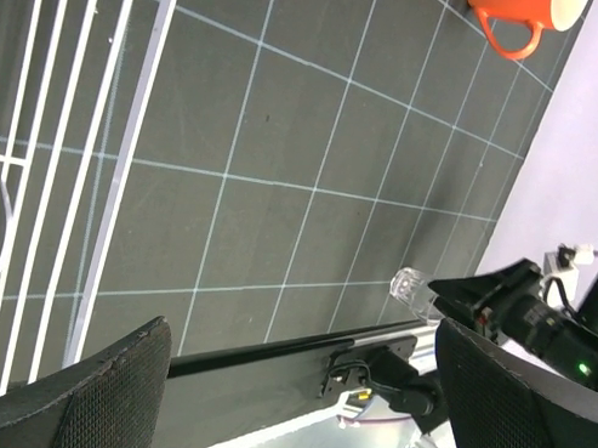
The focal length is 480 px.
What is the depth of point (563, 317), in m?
0.516
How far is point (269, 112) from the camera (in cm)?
40.8
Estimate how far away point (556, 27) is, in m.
0.466
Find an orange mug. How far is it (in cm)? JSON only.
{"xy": [539, 0], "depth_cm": 44.8}
